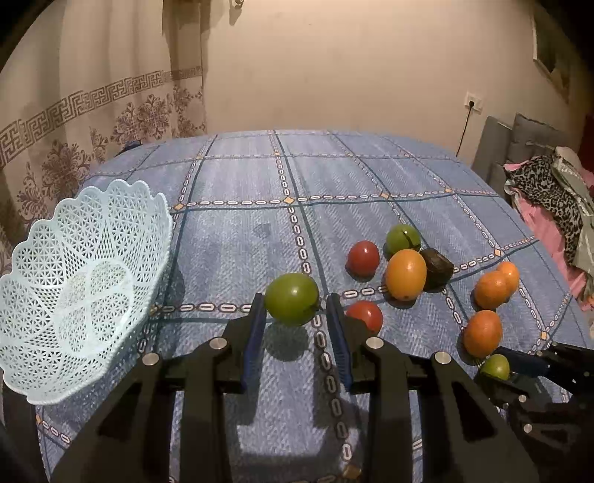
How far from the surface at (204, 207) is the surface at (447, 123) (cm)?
I get 145.2 centimetres.
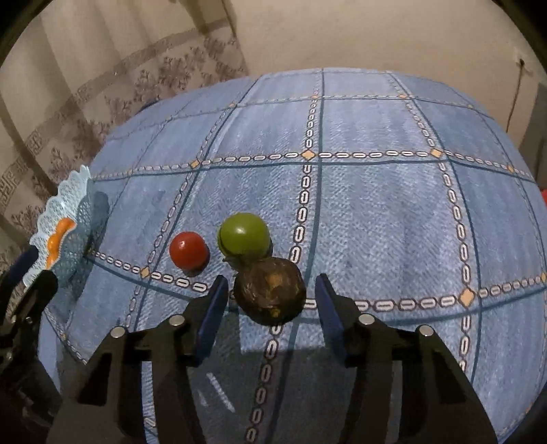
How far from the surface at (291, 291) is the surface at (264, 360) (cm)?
I get 4.9 centimetres.
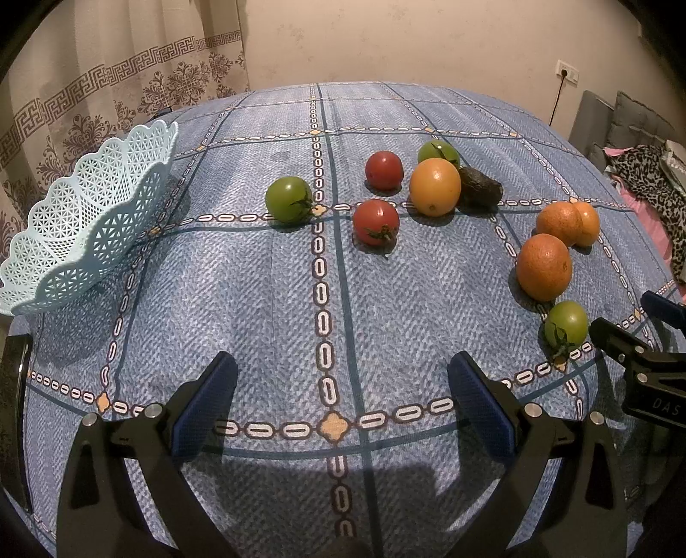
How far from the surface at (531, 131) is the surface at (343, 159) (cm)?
I get 31.4 centimetres.
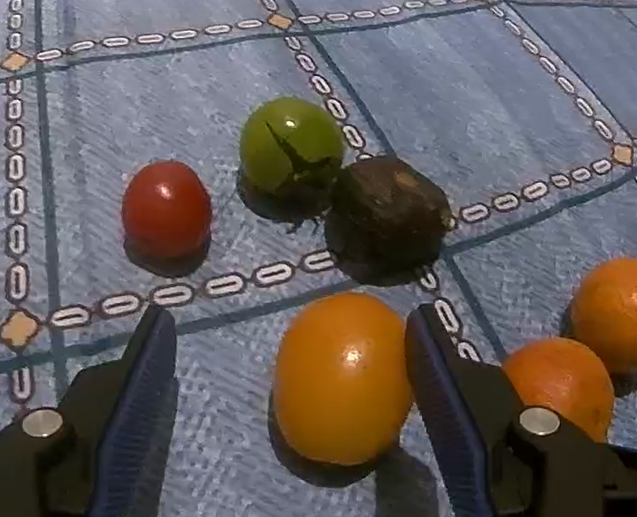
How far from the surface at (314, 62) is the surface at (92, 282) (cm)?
I get 14.1 centimetres.
